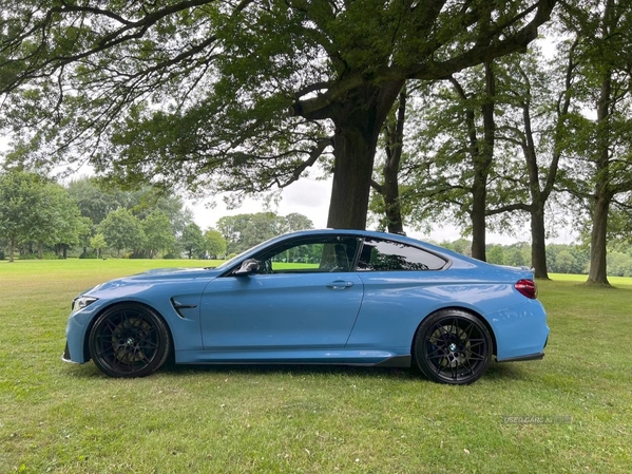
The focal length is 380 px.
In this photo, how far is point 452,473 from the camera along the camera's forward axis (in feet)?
6.91

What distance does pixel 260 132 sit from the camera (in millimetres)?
8892

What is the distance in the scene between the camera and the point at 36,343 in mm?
4923

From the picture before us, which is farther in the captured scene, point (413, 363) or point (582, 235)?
point (582, 235)

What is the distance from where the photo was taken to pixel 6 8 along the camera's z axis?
26.0ft

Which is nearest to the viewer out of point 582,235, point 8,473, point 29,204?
point 8,473

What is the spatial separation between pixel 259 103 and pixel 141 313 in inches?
196

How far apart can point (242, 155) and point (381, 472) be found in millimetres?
9726

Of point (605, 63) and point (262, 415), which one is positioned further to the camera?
point (605, 63)

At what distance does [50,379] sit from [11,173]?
10.8 meters

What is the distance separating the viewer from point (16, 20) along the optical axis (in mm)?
8141

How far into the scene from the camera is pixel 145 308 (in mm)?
3608

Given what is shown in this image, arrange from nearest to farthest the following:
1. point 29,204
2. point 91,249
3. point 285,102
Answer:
point 285,102, point 29,204, point 91,249

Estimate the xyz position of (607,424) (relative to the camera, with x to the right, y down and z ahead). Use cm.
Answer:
(206, 133, 270)

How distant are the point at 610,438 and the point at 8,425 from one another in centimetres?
396

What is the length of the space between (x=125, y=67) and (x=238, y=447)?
1129 centimetres

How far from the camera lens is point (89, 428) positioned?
2.52m

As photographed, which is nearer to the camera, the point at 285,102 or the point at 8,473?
the point at 8,473

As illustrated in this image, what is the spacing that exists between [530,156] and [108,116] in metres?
19.2

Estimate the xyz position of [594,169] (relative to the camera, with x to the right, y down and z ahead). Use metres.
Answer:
(13.78, -3.34, 18.89)

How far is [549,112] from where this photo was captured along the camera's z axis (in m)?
20.2

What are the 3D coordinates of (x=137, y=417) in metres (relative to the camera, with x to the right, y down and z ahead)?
(-1.25, 1.26, 2.67)

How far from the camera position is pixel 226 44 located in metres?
6.86
